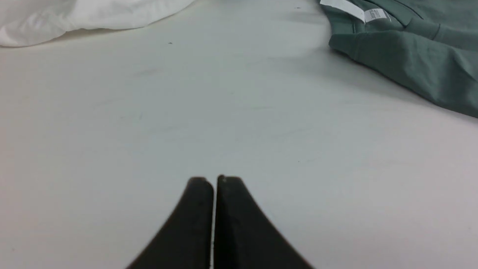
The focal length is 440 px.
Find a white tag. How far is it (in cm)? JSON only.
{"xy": [373, 14], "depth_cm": 43.6}
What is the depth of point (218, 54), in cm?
40.2
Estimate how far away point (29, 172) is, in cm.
30.1
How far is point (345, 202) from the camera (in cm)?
27.8
